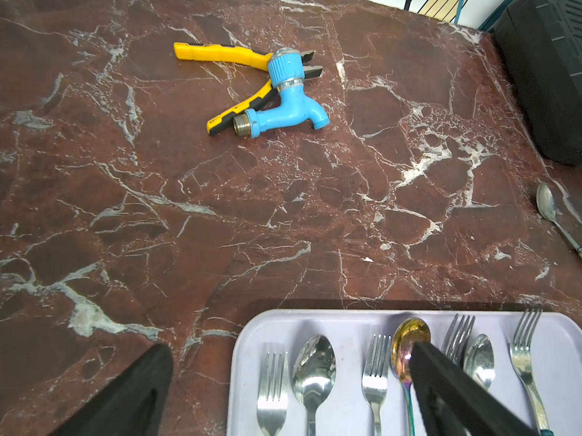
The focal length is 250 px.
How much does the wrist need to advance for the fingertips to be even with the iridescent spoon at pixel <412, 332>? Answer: Roughly 9.2 centimetres ahead of the tips.
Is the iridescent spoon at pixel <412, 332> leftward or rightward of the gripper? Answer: I'd say right.
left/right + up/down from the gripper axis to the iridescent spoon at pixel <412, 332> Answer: The gripper should go 10.8 centimetres to the right and 10.4 centimetres down.
